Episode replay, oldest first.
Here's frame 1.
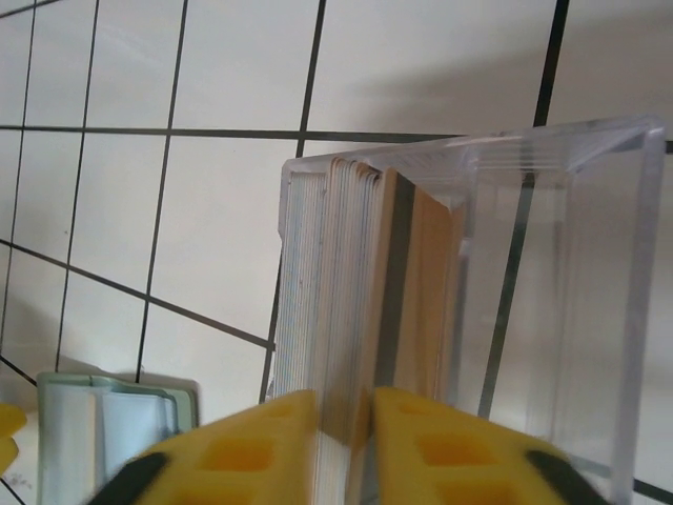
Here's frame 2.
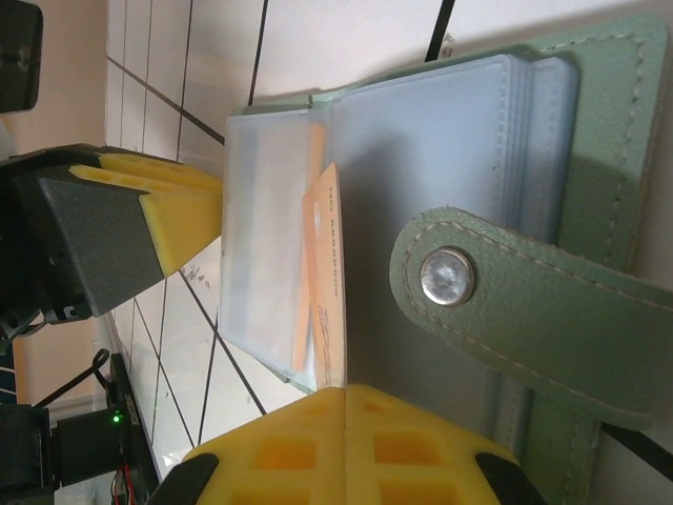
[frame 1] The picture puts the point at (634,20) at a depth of 12.4 cm.
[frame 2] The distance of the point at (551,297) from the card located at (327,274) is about 5.4 cm.
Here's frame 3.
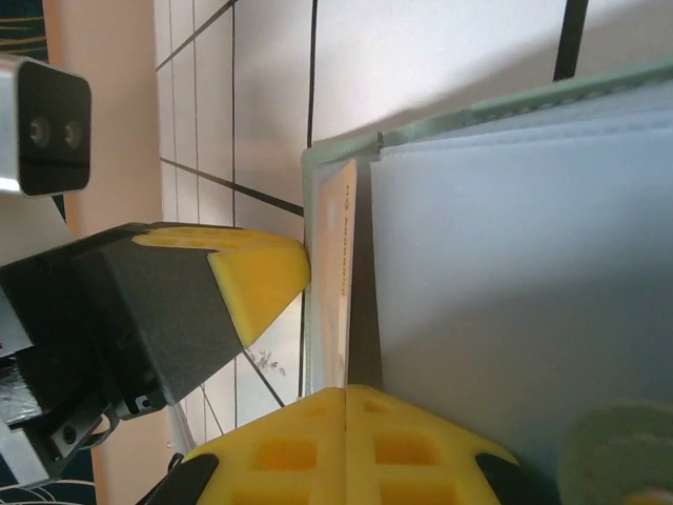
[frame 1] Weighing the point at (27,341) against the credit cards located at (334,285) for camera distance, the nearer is the credit cards located at (334,285).
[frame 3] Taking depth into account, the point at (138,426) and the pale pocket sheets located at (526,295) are 72.3 cm apart.
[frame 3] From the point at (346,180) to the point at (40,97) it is 10.5 cm.
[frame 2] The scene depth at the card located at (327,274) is 10.3 cm.
